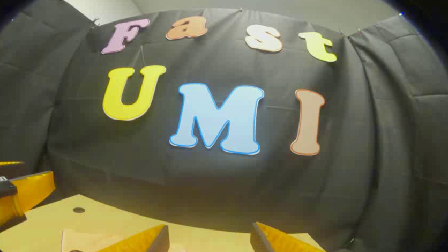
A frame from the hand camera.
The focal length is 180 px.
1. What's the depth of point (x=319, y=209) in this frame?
About 56.8 cm.
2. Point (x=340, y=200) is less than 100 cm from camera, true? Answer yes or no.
yes
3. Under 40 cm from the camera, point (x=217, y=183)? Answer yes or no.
no
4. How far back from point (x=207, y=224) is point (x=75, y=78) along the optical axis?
Just about 16.7 cm.
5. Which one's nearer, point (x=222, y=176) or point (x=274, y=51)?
Point (x=222, y=176) is closest.
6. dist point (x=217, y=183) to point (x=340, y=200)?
Best guess: 56.1 cm.
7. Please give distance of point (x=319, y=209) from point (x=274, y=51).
About 82.3 cm.
